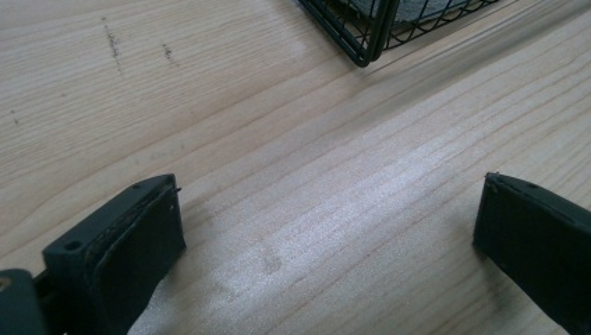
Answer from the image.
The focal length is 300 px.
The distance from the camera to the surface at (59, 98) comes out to 12.4 cm.
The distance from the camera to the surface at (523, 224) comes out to 7.0 cm.
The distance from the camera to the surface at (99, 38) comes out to 14.0 cm.
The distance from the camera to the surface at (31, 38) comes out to 14.0 cm.
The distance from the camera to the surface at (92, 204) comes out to 10.4 cm.
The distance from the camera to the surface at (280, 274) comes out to 9.4 cm.
